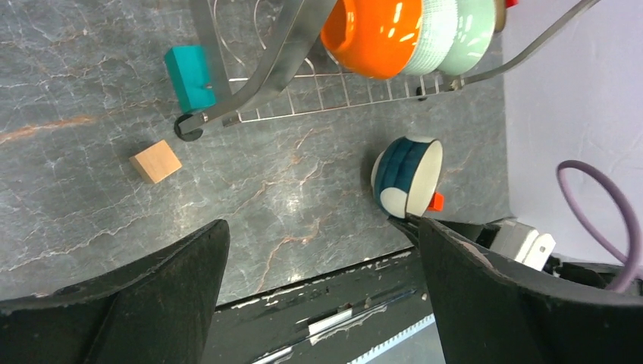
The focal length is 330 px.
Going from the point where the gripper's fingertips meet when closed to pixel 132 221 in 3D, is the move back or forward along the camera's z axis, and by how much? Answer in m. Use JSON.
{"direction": "forward", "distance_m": 0.108}

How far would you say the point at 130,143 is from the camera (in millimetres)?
257

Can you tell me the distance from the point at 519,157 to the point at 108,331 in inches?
34.69

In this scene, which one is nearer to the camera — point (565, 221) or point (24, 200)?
point (24, 200)

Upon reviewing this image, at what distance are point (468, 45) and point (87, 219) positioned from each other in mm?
409

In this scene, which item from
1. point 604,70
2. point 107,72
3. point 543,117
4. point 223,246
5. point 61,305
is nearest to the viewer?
point 61,305

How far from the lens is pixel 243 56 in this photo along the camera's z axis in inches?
12.72

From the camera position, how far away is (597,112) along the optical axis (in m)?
0.675

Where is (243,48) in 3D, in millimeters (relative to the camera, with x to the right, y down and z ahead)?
(-82, -133, 324)

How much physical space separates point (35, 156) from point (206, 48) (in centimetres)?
14.2

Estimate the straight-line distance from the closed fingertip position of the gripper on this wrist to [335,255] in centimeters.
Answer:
26.1

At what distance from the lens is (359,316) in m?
0.420

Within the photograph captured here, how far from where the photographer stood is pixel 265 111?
33.9 centimetres

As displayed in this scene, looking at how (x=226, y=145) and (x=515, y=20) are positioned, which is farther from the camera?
(x=515, y=20)

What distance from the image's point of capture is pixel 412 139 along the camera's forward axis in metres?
0.395

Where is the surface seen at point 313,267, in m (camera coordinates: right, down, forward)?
(-0.015, 0.097, 0.378)

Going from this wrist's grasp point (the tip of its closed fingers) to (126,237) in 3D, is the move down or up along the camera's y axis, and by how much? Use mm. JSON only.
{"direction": "down", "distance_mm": 24}

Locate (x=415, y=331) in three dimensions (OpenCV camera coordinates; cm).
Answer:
(13.8, 23.0, 50.4)

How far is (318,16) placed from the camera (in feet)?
0.464

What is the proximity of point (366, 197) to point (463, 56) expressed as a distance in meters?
0.208

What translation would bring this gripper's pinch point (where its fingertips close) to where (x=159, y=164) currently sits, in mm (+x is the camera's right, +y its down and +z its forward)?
(-125, -33, 99)

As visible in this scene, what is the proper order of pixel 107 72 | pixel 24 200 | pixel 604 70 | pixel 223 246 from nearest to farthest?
pixel 223 246, pixel 24 200, pixel 107 72, pixel 604 70

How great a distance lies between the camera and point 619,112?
652 millimetres

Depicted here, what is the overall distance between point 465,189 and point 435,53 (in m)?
0.355

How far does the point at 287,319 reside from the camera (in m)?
0.351

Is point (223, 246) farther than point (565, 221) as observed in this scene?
No

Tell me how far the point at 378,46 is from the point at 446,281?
0.232m
